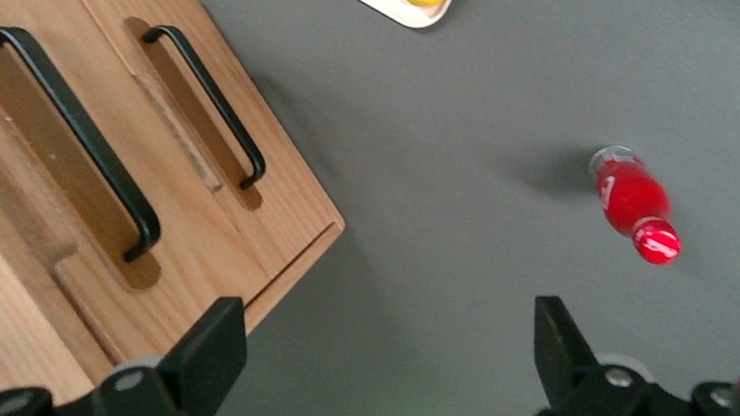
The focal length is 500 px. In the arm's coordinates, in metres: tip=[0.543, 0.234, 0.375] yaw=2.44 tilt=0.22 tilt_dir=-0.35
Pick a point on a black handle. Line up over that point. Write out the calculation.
Black handle: pixel (88, 136)
Spot straight below the gripper: (481, 111)
Gap right in the image ≈ -0.221 m
Gap up in the image ≈ 0.027 m, after correcting for the viewing angle (in raw pixels, the point is below the landing spot)
Image right, in the arm's axes = (cos(yaw), sin(yaw)) = (cos(2.44), sin(2.44)) = (-0.764, 0.645)
Image up, in the arm's axes = (-sin(yaw), cos(yaw)) = (-0.645, -0.764)
Move = gap right × image right + gap up × image up = -0.221 × (-0.764, 0.645) + 0.027 × (-0.645, -0.764) = (0.151, -0.163) m
New position = tip + move = (0.543, 0.234) + (0.151, -0.163) = (0.694, 0.071) m
Distance to move = √(0.151² + (-0.163)²) = 0.222 m
Lined up already (within 0.02 m)? 0.222 ≥ 0.02, so no
